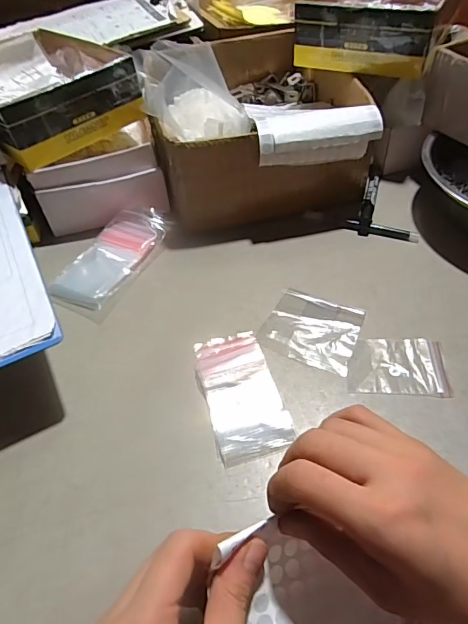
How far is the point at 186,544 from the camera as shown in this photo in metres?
0.237

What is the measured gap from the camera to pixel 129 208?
0.557 metres

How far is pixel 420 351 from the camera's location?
0.403 metres

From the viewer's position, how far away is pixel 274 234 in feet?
1.883

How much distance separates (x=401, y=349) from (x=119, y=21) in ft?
2.526

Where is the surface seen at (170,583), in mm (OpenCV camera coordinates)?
(-32, 135, 222)

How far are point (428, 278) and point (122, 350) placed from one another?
1.092 ft

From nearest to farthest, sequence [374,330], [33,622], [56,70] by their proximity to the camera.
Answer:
[33,622]
[374,330]
[56,70]

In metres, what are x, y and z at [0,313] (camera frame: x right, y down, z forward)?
(-0.195, 0.000, 0.363)

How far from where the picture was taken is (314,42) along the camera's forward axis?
1.834 ft

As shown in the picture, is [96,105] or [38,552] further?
[96,105]

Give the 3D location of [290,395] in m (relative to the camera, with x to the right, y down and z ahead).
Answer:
(0.050, 0.073, 0.384)

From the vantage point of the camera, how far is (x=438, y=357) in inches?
15.71

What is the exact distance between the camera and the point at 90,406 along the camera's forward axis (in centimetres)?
39.0

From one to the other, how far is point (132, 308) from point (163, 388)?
0.355 feet

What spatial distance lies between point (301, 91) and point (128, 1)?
1.438 feet

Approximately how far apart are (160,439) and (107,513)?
65 millimetres

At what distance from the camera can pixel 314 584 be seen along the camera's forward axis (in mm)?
274

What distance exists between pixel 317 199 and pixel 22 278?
0.355 m

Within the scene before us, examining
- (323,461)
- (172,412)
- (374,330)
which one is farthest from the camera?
(374,330)

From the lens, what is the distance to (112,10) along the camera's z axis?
2.655 feet

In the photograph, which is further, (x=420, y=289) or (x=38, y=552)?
(x=420, y=289)

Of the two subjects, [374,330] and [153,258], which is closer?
[374,330]
